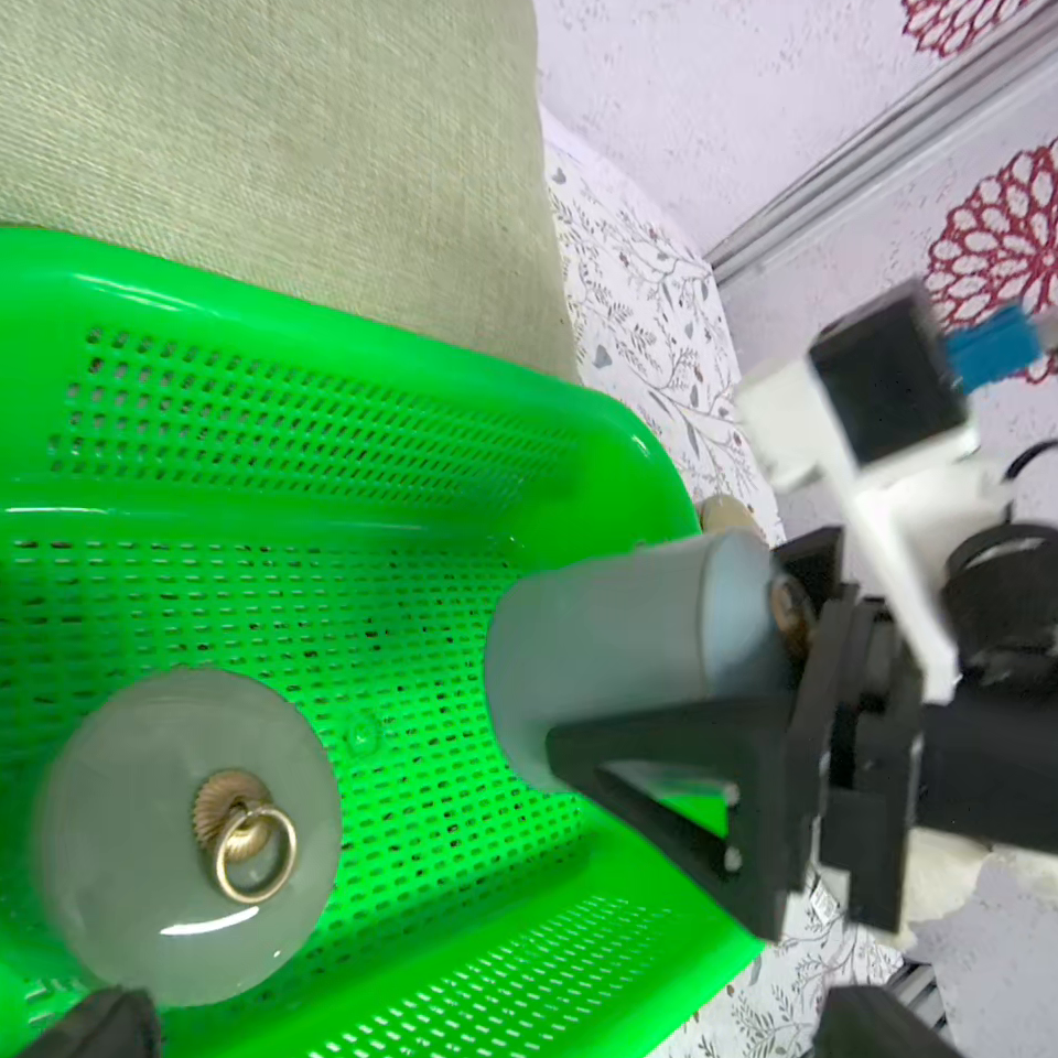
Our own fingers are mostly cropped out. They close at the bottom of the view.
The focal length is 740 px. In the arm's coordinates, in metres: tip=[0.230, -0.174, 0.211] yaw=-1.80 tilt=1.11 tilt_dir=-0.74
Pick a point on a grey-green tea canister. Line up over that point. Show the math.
Grey-green tea canister: pixel (628, 651)
Going straight down, the gripper lands at: (53, 994)
Gap right in the image ≈ 0.096 m
Gap up in the image ≈ 0.087 m
Image right, in the arm's axes = (cos(yaw), sin(yaw)) = (cos(-1.80), sin(-1.80)) = (-0.227, -0.974)
Image up, in the arm's axes = (-sin(yaw), cos(yaw)) = (0.974, -0.227)
Move = gap right × image right + gap up × image up = 0.096 × (-0.227, -0.974) + 0.087 × (0.974, -0.227) = (0.063, -0.113) m
New position = tip + move = (0.230, -0.174) + (0.063, -0.113) = (0.293, -0.287) m
Length of the move = √(0.063² + (-0.113)²) = 0.129 m
Already lined up (within 0.02 m)? 0.129 ≥ 0.02, so no
